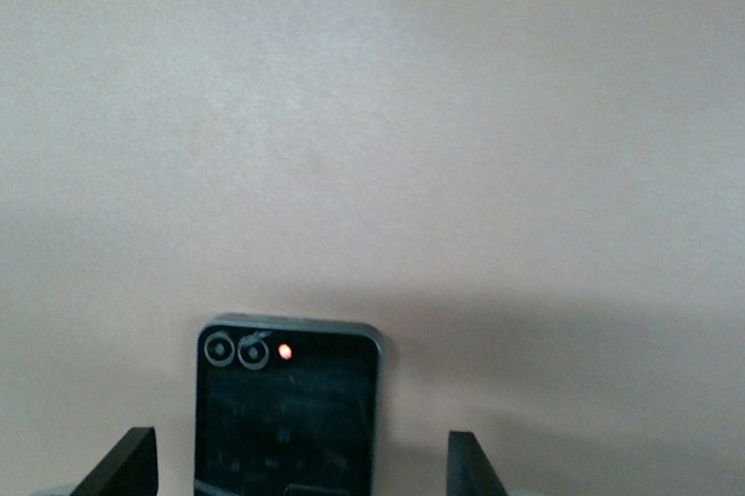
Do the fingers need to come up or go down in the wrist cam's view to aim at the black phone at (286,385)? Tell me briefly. Shift up, then it points at the black phone.
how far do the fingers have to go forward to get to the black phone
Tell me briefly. Approximately 0.020 m.
